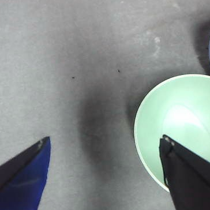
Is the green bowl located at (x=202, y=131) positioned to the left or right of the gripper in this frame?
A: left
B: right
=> B
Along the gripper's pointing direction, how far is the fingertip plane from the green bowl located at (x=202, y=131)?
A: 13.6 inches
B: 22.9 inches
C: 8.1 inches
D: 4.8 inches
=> C
